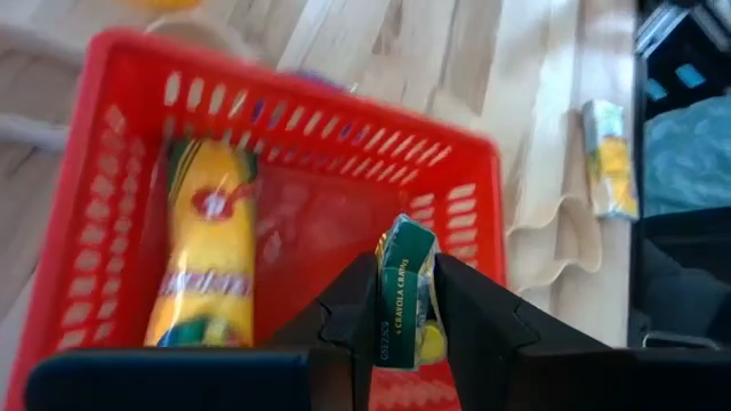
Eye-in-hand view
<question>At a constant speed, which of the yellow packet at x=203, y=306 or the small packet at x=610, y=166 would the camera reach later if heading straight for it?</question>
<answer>the small packet</answer>
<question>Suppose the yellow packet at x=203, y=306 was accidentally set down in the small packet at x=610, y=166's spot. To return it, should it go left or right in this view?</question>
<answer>left</answer>
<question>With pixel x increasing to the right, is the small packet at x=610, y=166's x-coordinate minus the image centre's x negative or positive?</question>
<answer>positive</answer>
